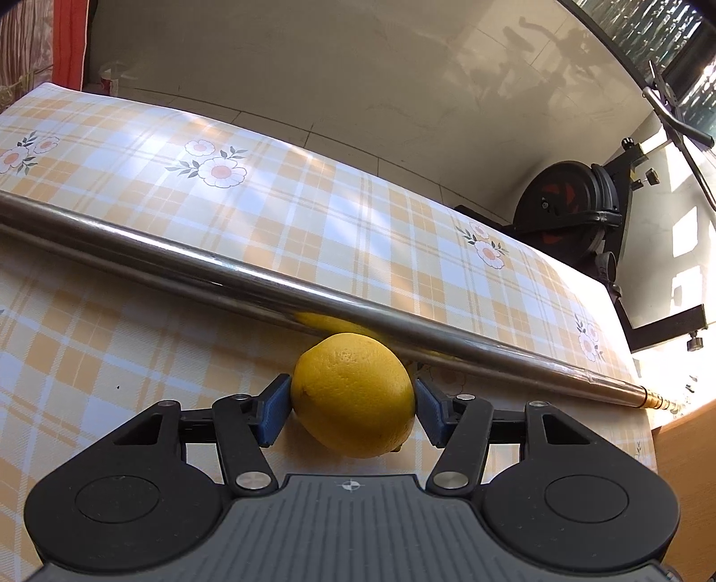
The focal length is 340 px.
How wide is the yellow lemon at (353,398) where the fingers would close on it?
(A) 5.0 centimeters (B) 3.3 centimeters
A
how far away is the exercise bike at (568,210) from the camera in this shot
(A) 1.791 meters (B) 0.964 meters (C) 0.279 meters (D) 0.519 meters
B
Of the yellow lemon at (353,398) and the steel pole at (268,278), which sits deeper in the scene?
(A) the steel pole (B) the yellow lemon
A
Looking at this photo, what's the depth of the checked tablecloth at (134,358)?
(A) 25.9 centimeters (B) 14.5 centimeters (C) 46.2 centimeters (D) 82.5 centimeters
B
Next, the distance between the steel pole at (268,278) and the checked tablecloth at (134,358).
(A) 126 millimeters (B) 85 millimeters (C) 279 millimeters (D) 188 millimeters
B
